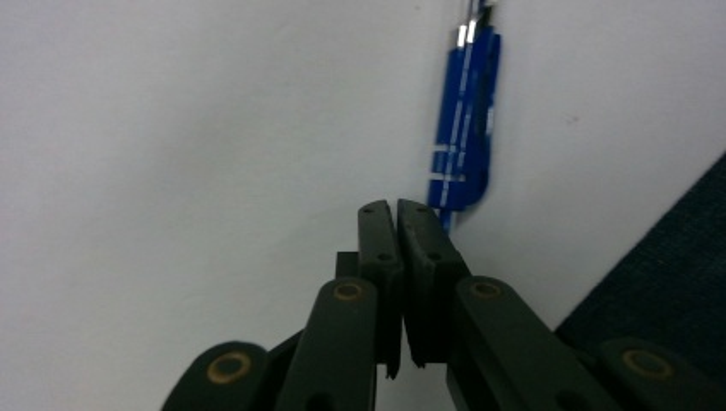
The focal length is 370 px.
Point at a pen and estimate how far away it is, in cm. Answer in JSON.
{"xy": [463, 136], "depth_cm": 10.5}
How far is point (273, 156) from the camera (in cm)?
11.9
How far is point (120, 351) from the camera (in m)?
0.13
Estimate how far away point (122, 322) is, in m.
0.13
